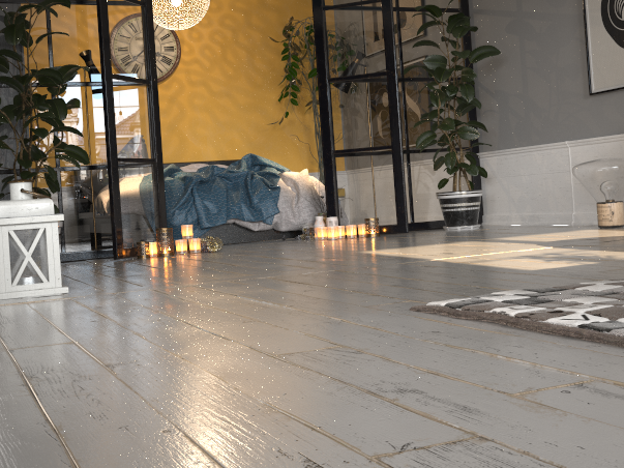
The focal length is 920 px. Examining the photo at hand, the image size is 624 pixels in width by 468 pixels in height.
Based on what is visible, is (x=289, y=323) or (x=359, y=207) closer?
(x=289, y=323)

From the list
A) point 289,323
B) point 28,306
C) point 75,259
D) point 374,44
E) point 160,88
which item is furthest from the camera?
point 160,88

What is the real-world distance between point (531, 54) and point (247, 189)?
244 centimetres

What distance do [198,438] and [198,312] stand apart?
1.51m

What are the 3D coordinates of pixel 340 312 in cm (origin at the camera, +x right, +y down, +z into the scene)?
(8, 21, 250)

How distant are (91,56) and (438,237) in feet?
8.86

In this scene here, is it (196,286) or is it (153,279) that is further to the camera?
(153,279)

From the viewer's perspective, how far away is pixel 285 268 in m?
4.32

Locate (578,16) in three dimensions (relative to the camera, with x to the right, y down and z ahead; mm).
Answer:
(1852, -1510, 6234)

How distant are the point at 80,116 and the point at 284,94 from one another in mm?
3697

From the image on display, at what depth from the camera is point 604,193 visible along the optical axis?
18.5 feet

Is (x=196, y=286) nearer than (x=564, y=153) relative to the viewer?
Yes

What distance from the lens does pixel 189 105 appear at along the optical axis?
30.6 ft

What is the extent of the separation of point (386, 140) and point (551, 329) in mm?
5027

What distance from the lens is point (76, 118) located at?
6.32m

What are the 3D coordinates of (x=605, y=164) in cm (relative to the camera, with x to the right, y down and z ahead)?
(180, -43, 555)

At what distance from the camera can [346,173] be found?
6.98 meters

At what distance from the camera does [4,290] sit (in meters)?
3.70

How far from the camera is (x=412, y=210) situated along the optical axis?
7.31 meters

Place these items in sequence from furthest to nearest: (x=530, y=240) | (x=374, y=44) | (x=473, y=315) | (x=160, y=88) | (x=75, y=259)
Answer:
(x=160, y=88) → (x=374, y=44) → (x=75, y=259) → (x=530, y=240) → (x=473, y=315)

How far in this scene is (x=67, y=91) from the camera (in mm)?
6297

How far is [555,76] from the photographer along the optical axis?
6534mm

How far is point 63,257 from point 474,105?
125 inches
